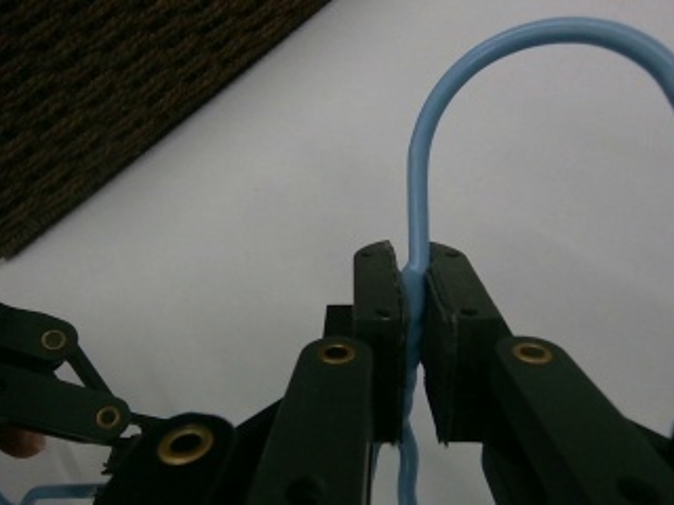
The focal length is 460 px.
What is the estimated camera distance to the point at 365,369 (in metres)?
0.07

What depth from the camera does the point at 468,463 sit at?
0.14 metres

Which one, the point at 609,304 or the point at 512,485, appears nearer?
the point at 512,485

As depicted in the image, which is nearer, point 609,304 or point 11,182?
point 609,304

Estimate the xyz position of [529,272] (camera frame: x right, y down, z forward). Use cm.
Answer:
(7.3, 0.8, 17.0)

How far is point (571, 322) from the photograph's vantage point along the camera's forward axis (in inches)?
6.11

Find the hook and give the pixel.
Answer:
(573, 30)

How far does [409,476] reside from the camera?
0.14 m

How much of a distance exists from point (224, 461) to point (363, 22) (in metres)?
0.30

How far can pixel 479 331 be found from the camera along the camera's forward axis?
7.4 cm

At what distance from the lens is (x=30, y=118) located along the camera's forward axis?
0.25m

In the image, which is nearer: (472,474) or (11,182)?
(472,474)

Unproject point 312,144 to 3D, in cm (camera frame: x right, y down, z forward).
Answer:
(-1.3, -5.8, 24.8)

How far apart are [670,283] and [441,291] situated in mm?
116

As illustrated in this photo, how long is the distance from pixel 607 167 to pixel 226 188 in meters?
0.18

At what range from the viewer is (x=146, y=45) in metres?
0.26

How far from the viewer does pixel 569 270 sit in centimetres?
16.5

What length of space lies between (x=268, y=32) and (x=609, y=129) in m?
0.21
